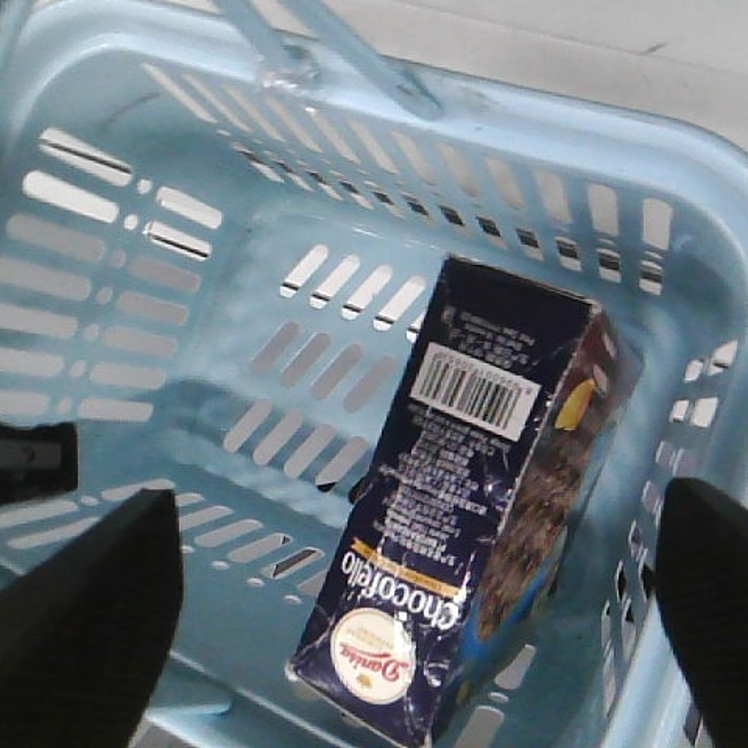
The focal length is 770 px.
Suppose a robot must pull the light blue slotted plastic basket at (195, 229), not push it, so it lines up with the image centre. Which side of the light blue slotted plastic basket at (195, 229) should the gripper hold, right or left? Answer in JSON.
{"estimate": "right"}
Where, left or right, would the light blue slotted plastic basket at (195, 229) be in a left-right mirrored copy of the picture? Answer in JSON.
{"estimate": "right"}
